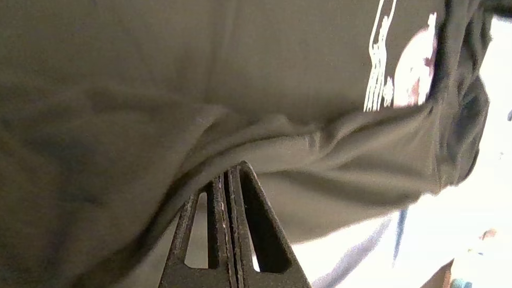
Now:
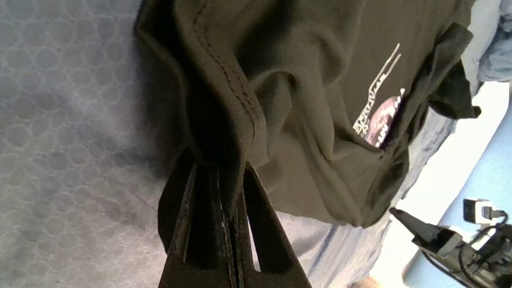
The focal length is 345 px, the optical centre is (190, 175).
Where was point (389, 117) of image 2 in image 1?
[426, 58]
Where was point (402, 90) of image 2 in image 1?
[433, 18]
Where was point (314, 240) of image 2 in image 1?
[377, 238]
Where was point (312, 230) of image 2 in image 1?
[367, 229]
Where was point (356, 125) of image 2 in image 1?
[369, 98]
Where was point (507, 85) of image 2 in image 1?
out of view
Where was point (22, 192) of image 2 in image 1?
out of view
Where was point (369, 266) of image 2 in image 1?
[494, 210]
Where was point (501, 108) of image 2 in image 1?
out of view
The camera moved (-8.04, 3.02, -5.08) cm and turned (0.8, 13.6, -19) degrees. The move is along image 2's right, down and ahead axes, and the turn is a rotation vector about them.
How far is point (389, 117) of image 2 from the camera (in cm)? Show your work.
Same point in image 1: (426, 58)
Lens distortion: small
Without the rotation = (426, 58) rotated by (-0.8, -13.6, 19) degrees = (342, 138)
Shift in x = 342 - 389 = -47 px
Pixels from centre = 342 - 190 = 152 px
Depth = (focal length * move right - pixels from centre * move ahead) / shift = (345 * (-8.04) - 152 * (-5.08)) / (-47) = (-2773.8 - (-772.16)) / (-47) = -2001.64 / (-47) = 42.6 cm
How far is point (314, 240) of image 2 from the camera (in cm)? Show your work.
Same point in image 1: (377, 238)
Lens distortion: small
Without the rotation = (377, 238) rotated by (-0.8, -13.6, 19) degrees = (255, 278)
Shift in x = 255 - 314 = -59 px
Pixels from centre = 255 - 190 = 65 px
Depth = (focal length * move right - pixels from centre * move ahead) / shift = (345 * (-8.04) - 65 * (-5.08)) / (-59) = (-2773.8 - (-330.2)) / (-59) = -2443.6 / (-59) = 41.4 cm
